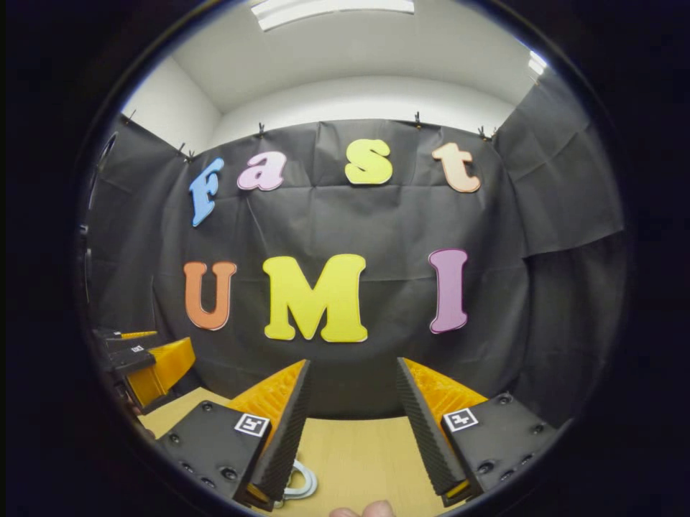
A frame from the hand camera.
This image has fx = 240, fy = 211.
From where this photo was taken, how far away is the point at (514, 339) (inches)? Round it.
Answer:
Estimated at 27 in.
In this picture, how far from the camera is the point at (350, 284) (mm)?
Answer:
Depth: 711 mm.
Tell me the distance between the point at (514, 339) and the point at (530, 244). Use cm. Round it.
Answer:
That's roughly 48 cm.
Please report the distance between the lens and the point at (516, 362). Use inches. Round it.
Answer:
Estimated at 27 in.
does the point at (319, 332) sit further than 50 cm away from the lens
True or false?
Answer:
true
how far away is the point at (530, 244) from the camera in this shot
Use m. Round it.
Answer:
Roughly 0.75 m.
